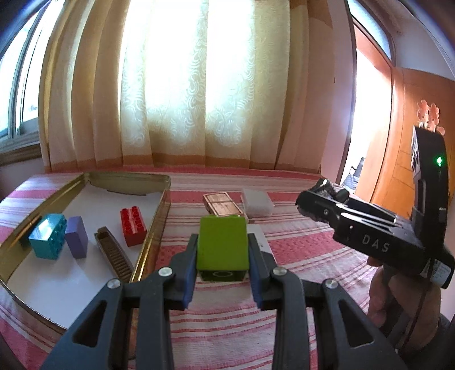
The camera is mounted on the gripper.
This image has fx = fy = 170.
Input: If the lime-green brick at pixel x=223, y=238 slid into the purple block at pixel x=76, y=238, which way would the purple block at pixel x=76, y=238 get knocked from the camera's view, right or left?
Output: Left.
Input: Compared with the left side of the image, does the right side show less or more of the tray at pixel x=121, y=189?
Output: Less.
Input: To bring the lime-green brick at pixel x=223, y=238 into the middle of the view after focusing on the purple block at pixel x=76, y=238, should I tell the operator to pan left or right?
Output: Right.
